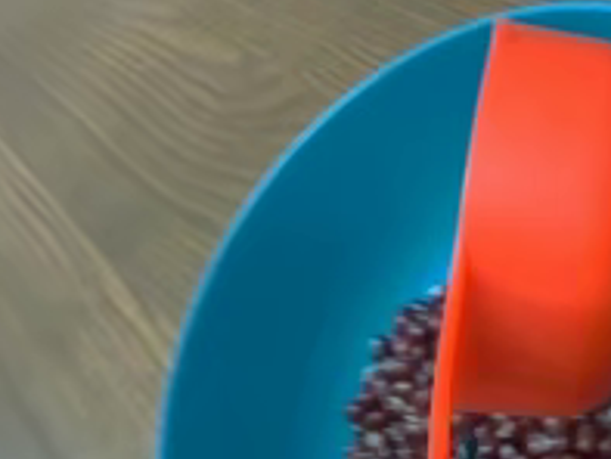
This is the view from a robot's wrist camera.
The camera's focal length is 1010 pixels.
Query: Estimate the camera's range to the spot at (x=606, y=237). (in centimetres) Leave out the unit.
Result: 14.8
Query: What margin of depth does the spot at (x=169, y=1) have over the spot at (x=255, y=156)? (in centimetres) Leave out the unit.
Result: 13.6
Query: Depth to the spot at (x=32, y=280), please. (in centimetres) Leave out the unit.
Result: 54.8
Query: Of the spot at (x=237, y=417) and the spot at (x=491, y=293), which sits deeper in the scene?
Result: spot at (x=237, y=417)
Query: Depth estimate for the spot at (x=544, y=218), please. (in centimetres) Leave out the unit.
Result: 14.8
